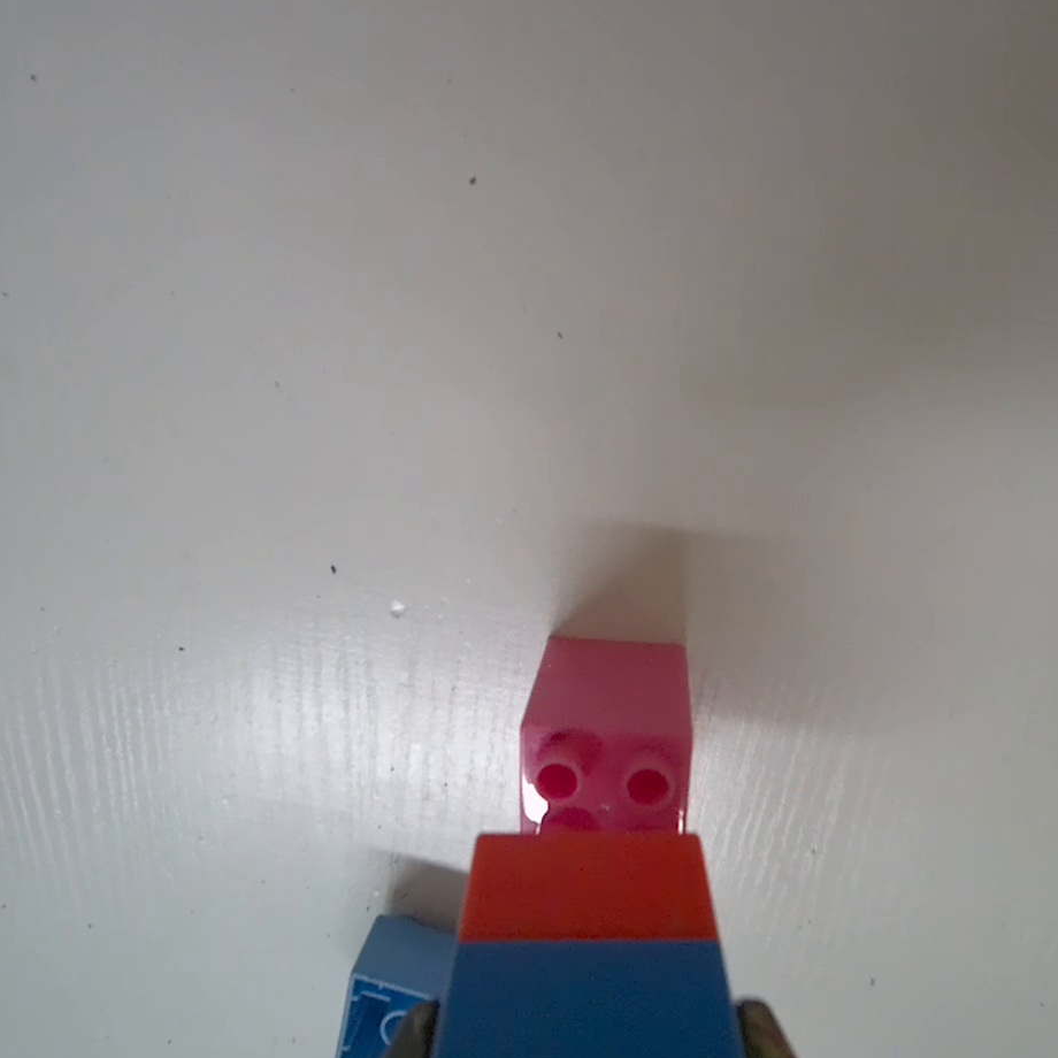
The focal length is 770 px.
Input: If the photo is trimmed a little at a time from the top, which of the pink brick near (611, 691) or the red-on-orange brick near (550, 882) gets cut off first?
Output: The pink brick
Input: If rows were numbered upward starting from the bottom edge, which of the pink brick near (611, 691) or the small blue brick near (565, 1021) would be in a higher-numbered row?
Output: The pink brick
Input: If the red-on-orange brick near (550, 882) were perfectly sharp in this shot, would any blur on the pink brick near (611, 691) come from it being in front of the focus or behind the focus?
Output: Behind the focus
Input: If a background remover erased everything farther away than the nearer of the red-on-orange brick near (550, 882) and the pink brick near (611, 691), would the red-on-orange brick near (550, 882) be erased?
Output: No
